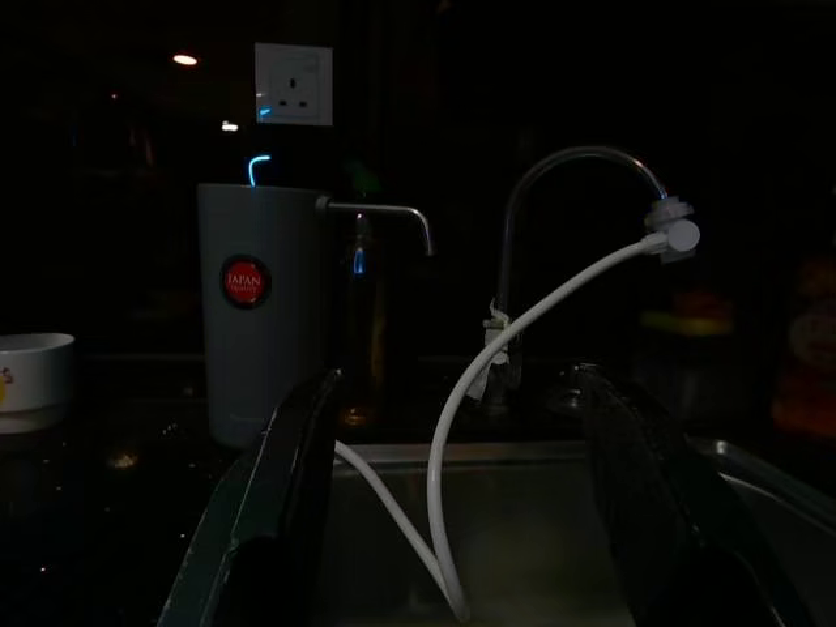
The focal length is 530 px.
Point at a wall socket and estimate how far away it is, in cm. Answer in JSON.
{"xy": [294, 75], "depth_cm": 56.5}
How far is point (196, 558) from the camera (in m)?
0.062
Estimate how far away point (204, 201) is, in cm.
46.2
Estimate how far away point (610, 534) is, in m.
0.085
